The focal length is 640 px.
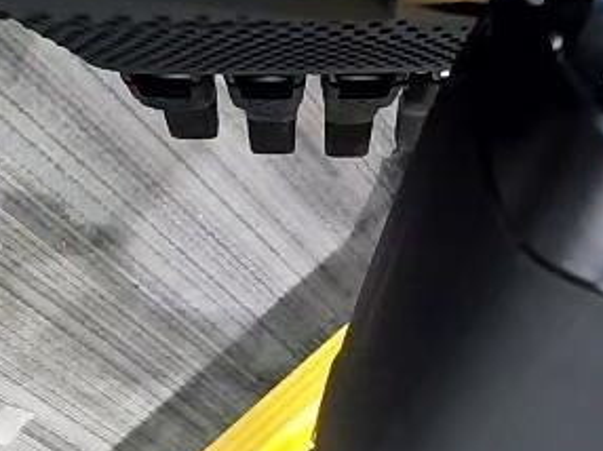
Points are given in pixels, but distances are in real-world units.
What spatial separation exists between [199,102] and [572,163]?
0.126 m

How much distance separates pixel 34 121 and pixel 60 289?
136mm

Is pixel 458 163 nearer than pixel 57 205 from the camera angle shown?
Yes

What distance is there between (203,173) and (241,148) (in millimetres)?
36

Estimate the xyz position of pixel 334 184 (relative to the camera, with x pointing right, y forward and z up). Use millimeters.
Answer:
(28, 527, 35)

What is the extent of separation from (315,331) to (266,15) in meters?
0.532

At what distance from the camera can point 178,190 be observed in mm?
502

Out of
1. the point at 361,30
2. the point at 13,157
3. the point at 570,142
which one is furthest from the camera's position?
the point at 13,157

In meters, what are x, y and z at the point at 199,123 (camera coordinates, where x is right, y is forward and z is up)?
(-0.028, 0.176, 0.028)

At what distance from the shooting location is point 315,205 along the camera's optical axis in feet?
1.744

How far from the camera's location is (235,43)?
3.39 inches

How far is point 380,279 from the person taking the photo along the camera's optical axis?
0.188 feet

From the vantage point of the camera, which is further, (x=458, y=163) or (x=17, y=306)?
(x=17, y=306)

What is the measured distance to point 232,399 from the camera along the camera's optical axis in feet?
1.935

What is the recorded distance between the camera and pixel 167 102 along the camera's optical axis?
0.149m

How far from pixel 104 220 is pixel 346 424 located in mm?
466

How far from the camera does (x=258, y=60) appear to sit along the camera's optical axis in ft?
0.317

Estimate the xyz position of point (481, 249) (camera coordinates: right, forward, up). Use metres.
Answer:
(0.013, 0.044, -0.002)

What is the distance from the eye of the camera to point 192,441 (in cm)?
59.7

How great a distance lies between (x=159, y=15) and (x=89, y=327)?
19.76 inches

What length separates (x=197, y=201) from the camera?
1.670 ft

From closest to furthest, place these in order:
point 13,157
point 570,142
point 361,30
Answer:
point 570,142
point 361,30
point 13,157

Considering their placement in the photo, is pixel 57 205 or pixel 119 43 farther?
pixel 57 205
